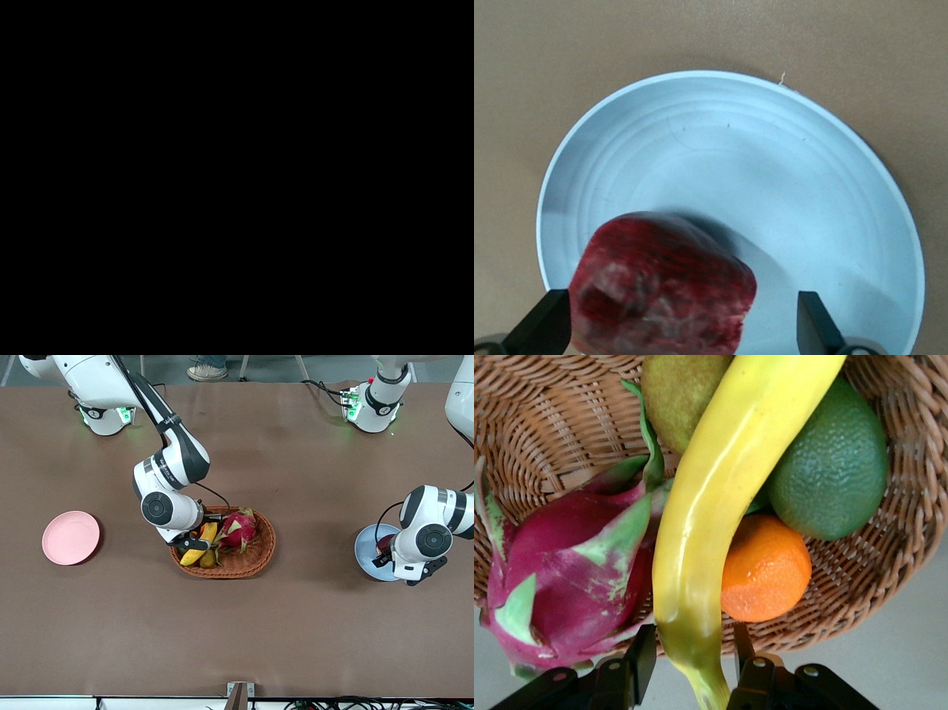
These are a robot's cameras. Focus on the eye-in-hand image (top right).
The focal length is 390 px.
<question>How far laterally do the gripper fingers have to travel to be aligned with the light blue plate at pixel <823, 193>? (Unit: cm) Roughly is fine.</question>
<answer>right: 7 cm</answer>
<question>In the gripper frame, what's the up/down move from the current aim to the light blue plate at pixel <823, 193>? (Unit: cm) Roughly is fine.</question>
<answer>up: 5 cm</answer>
<question>Compute the distance along the gripper's forward axis from the finger tips to the light blue plate at pixel <823, 193>. (Unit: cm) Roughly is fine.</question>
<answer>2 cm</answer>
